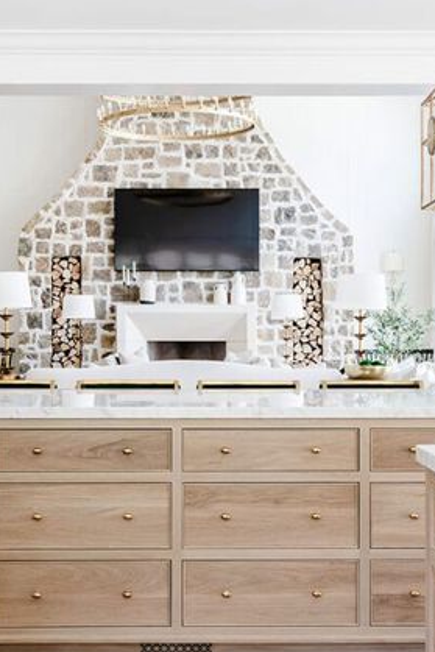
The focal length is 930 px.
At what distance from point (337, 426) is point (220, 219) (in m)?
7.57

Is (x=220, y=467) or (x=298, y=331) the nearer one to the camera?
(x=220, y=467)

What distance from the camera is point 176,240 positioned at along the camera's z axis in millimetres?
10723

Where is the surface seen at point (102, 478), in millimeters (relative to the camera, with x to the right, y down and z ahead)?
(-414, 546, 3323)

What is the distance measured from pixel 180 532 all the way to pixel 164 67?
94.4 inches

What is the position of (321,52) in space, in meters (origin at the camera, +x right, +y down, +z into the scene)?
(0.52, -1.36, 4.63)

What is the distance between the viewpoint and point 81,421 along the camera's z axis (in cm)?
332

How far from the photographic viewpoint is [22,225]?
11168 millimetres

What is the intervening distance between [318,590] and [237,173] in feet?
26.2

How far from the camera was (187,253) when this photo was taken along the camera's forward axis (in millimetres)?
10751

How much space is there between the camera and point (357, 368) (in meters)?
5.10

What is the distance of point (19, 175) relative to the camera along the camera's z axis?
1115 centimetres

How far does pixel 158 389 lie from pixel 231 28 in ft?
5.80

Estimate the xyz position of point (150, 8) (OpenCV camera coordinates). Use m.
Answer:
(-0.30, -1.44, 4.20)

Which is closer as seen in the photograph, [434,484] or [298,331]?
[434,484]

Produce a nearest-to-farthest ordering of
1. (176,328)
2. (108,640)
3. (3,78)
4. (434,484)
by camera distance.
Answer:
(434,484) → (108,640) → (3,78) → (176,328)

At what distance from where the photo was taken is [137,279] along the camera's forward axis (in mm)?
10744

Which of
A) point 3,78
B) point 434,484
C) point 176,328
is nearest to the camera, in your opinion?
point 434,484

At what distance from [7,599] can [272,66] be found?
111 inches

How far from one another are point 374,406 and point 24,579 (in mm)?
1406

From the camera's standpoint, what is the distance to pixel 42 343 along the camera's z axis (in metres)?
10.6

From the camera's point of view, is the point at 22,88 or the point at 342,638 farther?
the point at 22,88

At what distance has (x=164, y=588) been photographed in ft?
10.9
